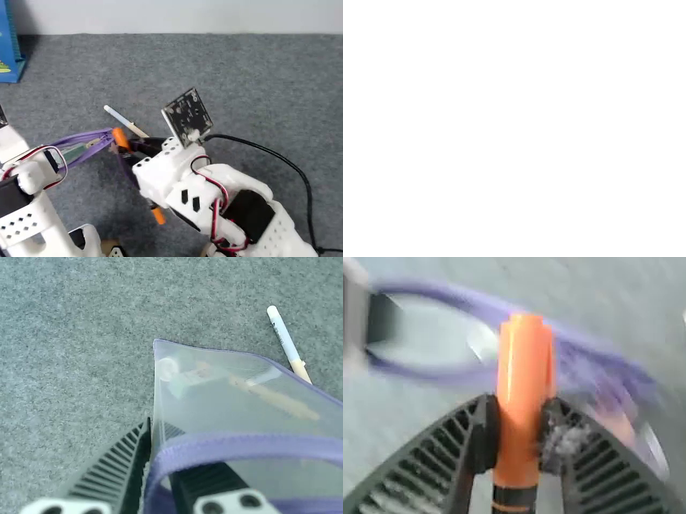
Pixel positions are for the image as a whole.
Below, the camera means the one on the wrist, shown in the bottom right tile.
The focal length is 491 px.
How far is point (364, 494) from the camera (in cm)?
8.9
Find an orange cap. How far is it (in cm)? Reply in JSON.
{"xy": [523, 367], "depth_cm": 13.0}
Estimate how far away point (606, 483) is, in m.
0.098
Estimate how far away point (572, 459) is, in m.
0.109
